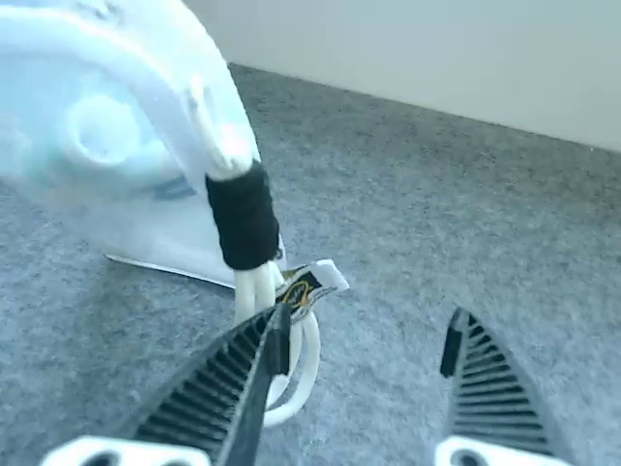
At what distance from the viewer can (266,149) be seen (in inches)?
15.17

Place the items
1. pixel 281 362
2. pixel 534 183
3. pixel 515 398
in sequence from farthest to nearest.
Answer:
pixel 534 183, pixel 281 362, pixel 515 398

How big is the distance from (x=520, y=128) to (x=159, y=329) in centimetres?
38.1

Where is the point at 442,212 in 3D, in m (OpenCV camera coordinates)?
(0.094, -0.017, 0.347)

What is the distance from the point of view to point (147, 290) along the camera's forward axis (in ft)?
0.89

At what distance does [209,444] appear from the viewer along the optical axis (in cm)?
8.1

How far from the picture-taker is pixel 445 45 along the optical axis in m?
0.42

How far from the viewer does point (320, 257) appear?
303mm

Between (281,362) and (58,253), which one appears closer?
(281,362)

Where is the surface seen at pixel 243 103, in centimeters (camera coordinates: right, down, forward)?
(-8.0, -12.8, 43.3)

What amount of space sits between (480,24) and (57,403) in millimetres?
430

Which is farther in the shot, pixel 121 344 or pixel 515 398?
pixel 121 344

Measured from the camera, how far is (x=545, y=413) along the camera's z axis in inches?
3.48

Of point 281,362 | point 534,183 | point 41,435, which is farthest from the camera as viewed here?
point 534,183

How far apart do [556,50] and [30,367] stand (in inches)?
18.22

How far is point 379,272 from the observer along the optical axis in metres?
0.30

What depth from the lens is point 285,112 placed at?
42.8cm

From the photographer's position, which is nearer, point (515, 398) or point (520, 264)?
point (515, 398)

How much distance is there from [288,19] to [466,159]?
232mm

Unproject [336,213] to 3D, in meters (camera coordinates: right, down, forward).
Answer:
(0.009, -0.016, 0.336)

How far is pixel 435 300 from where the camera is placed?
287 mm

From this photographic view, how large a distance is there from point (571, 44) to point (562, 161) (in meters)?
0.10

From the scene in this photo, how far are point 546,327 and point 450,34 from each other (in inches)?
11.06
